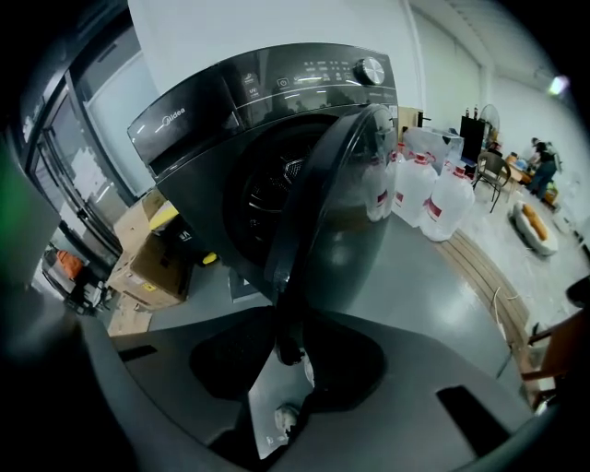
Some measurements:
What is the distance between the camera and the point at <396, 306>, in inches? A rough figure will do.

21 inches.

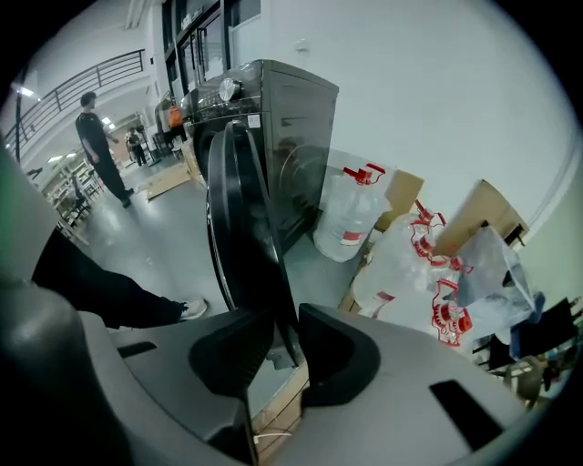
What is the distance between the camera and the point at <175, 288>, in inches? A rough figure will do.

26 inches.

